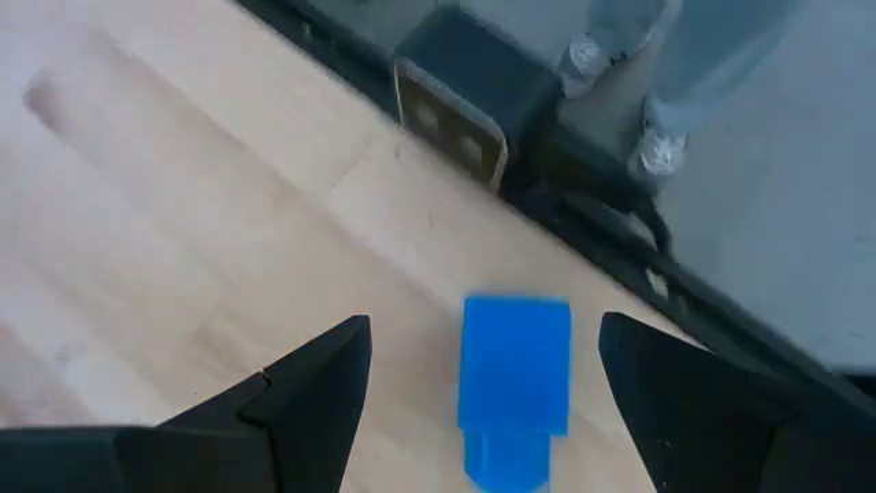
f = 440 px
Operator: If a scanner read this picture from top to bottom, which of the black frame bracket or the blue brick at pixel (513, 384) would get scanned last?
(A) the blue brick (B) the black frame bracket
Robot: (A)
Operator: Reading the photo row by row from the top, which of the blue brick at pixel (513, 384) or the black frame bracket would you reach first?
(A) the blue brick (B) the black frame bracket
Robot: (B)
